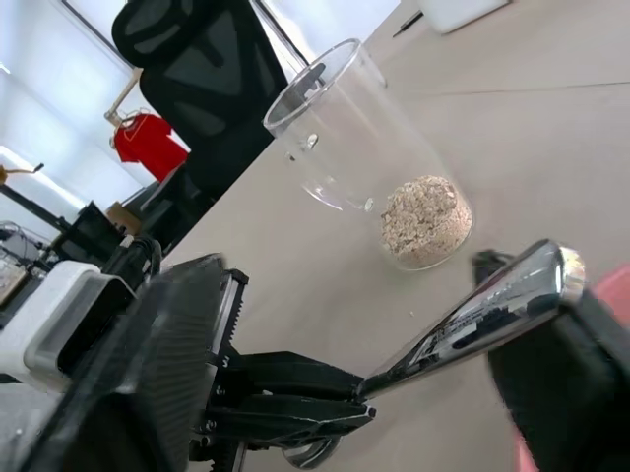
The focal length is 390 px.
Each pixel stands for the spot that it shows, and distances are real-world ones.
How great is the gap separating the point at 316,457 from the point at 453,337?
0.123 metres

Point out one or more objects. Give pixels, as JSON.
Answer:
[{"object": "clear glass mug", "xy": [364, 157]}]

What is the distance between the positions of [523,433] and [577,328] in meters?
0.026

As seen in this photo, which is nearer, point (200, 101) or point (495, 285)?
point (495, 285)

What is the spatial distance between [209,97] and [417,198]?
1.033m

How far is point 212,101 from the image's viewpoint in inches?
43.78

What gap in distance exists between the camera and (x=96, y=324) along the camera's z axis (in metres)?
0.132

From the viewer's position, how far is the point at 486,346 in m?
0.070

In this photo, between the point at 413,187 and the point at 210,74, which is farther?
the point at 210,74

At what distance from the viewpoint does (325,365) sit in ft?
0.440

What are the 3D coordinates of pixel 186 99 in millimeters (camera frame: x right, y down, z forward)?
(-360, -392, 1125)

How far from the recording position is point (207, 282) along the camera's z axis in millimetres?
88

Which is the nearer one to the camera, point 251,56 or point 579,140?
point 579,140

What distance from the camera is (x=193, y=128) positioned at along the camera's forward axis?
117.0 cm

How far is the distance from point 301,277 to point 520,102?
198 mm

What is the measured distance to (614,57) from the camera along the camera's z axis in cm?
23.3

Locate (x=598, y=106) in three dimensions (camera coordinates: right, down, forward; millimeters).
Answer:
(160, -71, 214)

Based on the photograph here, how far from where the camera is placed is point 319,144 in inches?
7.13
